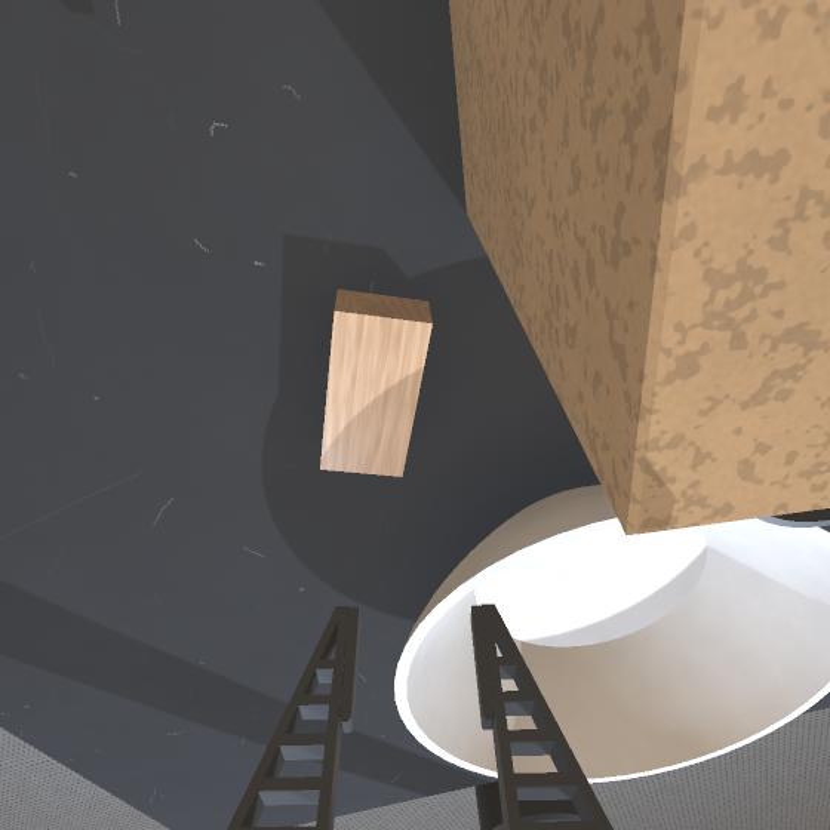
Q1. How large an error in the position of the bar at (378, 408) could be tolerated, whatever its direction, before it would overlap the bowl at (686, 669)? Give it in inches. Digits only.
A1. 1.5

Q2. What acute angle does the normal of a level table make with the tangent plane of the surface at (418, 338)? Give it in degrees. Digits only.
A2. 90

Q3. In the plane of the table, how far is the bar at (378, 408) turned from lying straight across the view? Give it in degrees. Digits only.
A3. 81

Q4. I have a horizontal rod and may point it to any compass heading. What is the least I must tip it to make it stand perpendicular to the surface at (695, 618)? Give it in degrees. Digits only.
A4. 41

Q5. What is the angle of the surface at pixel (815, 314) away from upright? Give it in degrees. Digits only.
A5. 90

